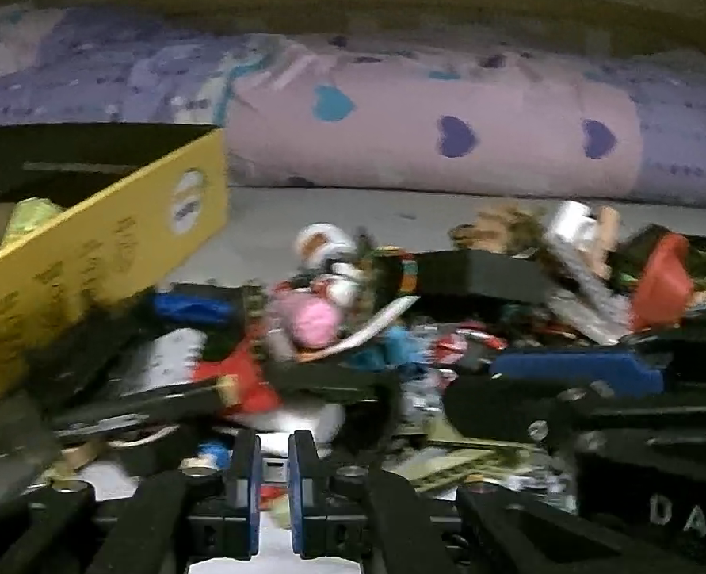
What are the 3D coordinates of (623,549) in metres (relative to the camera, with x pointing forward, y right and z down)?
(0.075, 0.041, 0.038)

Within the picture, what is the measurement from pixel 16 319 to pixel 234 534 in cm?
25.8

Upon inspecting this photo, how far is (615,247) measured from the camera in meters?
0.377

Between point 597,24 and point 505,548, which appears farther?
point 597,24

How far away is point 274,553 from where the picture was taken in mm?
228

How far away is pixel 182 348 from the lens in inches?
11.76

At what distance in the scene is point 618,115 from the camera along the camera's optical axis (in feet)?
2.035

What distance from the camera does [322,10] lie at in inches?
54.65

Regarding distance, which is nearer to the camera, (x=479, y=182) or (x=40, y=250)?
(x=40, y=250)

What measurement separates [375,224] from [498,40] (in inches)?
42.26

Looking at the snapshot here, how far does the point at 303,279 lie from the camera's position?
405 mm

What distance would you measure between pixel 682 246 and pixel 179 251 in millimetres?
386

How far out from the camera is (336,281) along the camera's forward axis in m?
0.369

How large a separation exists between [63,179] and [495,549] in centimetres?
63.6

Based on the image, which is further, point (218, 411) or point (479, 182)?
point (479, 182)

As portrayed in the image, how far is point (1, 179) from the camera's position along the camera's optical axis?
2.017 feet

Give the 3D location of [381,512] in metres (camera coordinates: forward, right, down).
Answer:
(0.093, 0.005, 0.037)

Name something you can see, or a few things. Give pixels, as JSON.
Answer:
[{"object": "open yellow cardboard box", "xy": [78, 308]}]
